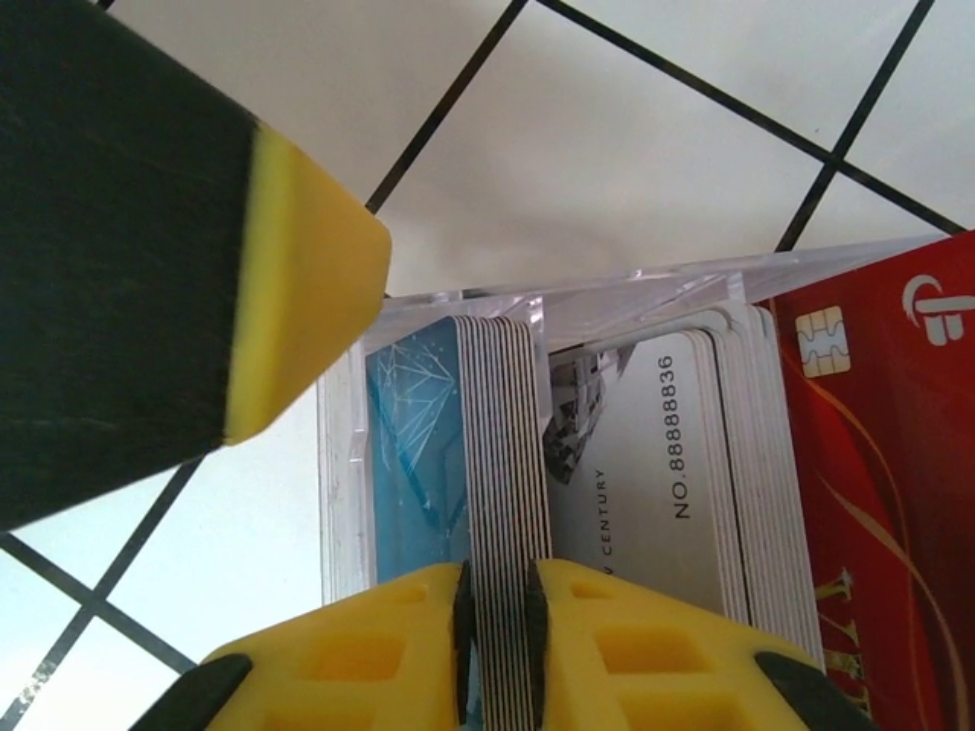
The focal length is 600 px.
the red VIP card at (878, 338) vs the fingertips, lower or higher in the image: Higher.
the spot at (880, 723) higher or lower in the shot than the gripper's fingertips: Lower.
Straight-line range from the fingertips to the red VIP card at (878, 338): 2.7 in.
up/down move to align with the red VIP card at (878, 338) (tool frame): 1.4 in up.
